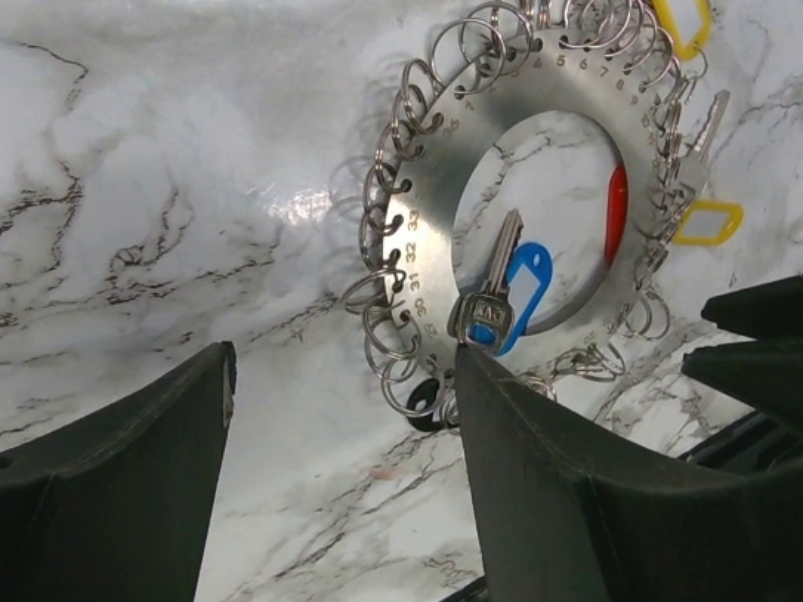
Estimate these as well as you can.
**To give the silver key at (484,314) more sideways clearance from the yellow tag at (710,221), which way should the silver key at (484,314) be slid in the image, left or right? Format: JSON**
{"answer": "left"}

**If I poke the right side of the yellow tag at (710,221), as seen in the image, does it move closer to the silver key at (484,314)? Format: JSON**
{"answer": "yes"}

**Which has less clearance from the photo's top edge, the yellow tag at (710,221) or the silver key at (484,314)? Format: JSON**
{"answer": "the yellow tag"}

